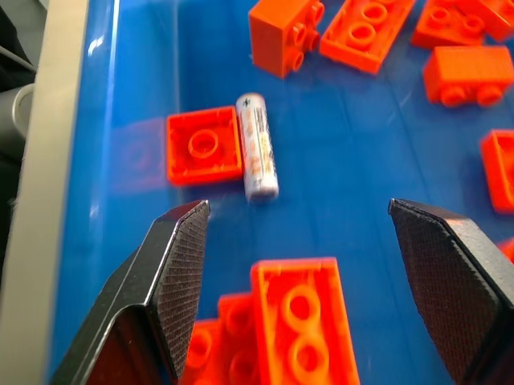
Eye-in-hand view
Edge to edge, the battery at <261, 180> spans 0.5 in.
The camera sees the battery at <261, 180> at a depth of 5.3 in.
